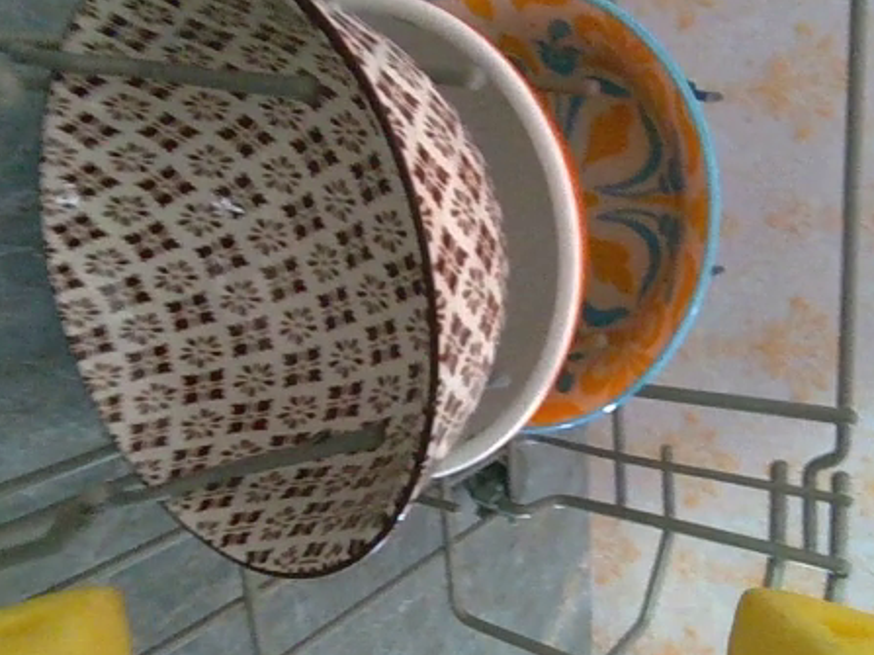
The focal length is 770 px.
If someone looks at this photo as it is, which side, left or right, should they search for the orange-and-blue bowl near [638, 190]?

right

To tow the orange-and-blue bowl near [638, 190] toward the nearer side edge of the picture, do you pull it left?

no

